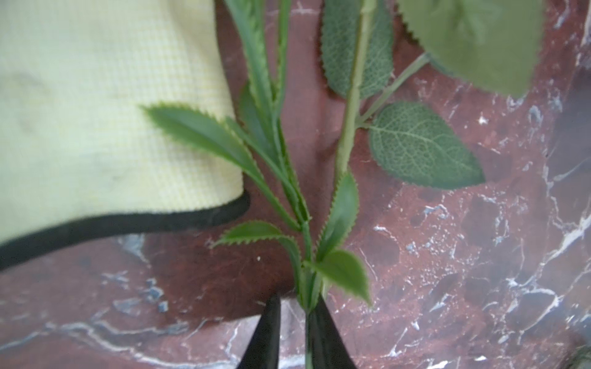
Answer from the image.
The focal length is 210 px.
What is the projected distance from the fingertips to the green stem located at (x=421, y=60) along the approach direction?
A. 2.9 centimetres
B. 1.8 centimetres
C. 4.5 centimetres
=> C
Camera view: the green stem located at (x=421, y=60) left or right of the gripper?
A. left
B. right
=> B
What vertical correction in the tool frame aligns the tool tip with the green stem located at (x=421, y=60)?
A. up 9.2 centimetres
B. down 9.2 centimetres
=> A
